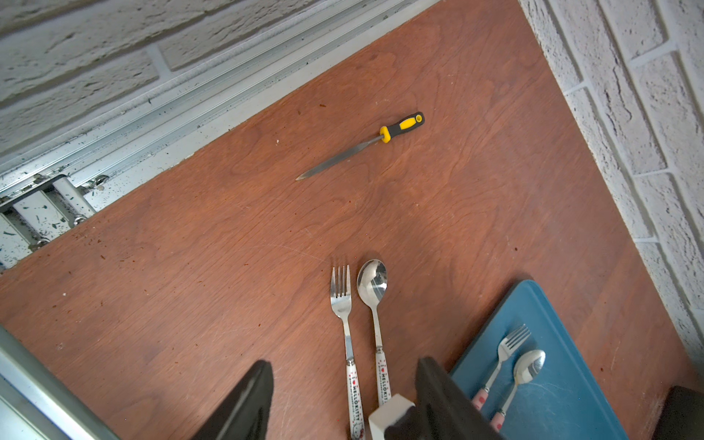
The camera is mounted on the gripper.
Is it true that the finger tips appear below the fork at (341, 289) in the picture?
yes
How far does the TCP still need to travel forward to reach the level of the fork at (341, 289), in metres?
0.149
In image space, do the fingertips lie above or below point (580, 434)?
above
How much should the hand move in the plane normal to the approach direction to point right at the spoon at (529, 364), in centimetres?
right 24.8 and down 22.1
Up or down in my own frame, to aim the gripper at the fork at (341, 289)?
down
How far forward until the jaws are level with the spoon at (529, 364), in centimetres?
15.6
